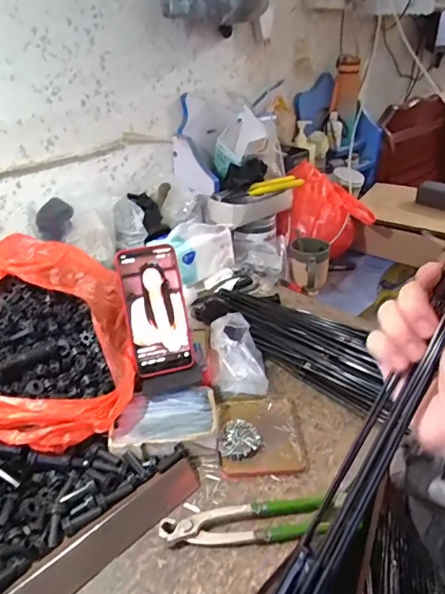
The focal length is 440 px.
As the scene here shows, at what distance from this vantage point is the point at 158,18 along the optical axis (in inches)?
32.73

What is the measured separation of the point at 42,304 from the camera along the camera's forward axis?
1.942 ft

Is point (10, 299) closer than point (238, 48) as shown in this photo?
Yes

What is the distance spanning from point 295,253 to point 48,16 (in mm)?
606

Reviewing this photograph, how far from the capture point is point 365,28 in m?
1.25

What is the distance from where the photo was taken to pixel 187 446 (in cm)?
52.7

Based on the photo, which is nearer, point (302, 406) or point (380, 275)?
point (302, 406)

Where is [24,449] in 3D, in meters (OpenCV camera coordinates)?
(-0.221, 0.170, 0.495)

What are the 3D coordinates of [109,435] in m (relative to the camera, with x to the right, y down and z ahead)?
(-0.133, 0.164, 0.525)

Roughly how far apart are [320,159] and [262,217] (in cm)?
45.8

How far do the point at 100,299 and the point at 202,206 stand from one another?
468 millimetres

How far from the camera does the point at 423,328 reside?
0.28 metres

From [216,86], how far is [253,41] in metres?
0.16

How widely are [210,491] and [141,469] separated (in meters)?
0.08

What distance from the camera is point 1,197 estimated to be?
0.77m

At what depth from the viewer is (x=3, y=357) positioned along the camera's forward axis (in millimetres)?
547

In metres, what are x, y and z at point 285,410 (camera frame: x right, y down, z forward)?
(0.085, 0.153, 0.599)

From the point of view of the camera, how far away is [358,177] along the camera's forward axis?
1199 millimetres

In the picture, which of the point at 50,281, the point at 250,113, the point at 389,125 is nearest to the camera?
the point at 50,281

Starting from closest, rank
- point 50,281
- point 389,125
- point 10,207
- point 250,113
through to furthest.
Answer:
1. point 50,281
2. point 10,207
3. point 250,113
4. point 389,125

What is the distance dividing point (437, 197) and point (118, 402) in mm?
1049

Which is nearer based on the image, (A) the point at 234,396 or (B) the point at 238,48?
(A) the point at 234,396

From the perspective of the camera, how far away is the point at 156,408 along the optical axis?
1.835ft
